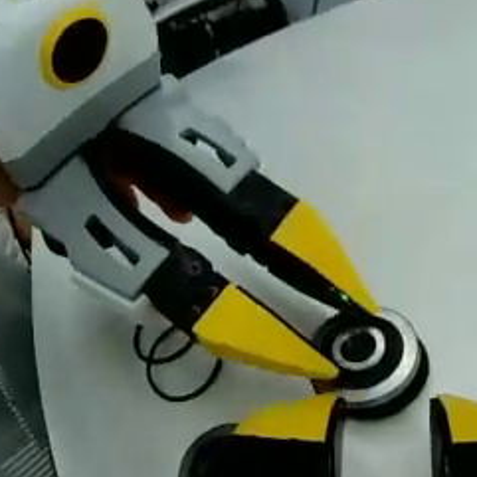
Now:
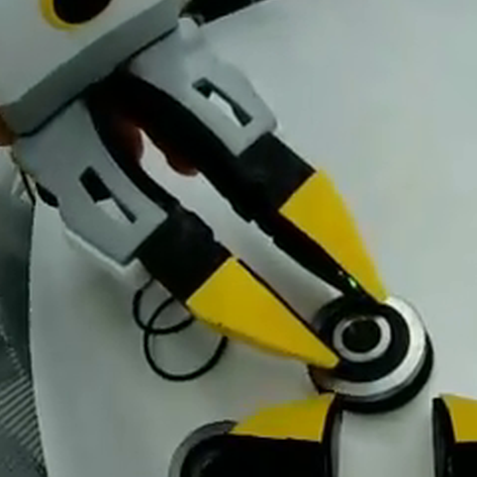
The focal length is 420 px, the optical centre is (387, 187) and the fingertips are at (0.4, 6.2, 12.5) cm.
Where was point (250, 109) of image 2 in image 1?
[234, 151]
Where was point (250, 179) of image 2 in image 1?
[241, 212]
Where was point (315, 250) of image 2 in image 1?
[308, 271]
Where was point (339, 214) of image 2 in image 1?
[327, 238]
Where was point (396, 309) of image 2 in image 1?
[389, 320]
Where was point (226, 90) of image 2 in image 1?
[210, 136]
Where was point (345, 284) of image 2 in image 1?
[337, 300]
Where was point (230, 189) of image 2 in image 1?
[223, 225]
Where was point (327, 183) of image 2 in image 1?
[312, 211]
